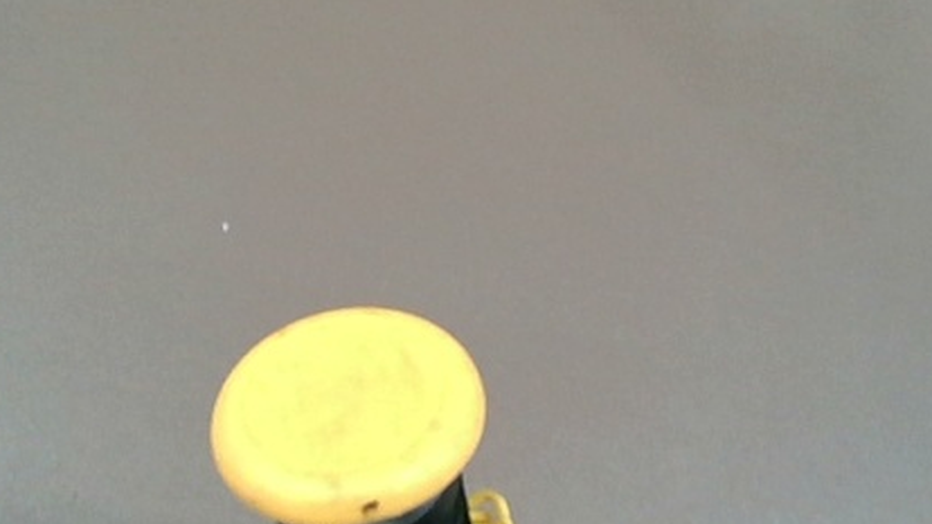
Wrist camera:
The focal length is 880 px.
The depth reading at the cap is 0.120 m.
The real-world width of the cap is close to 0.038 m.
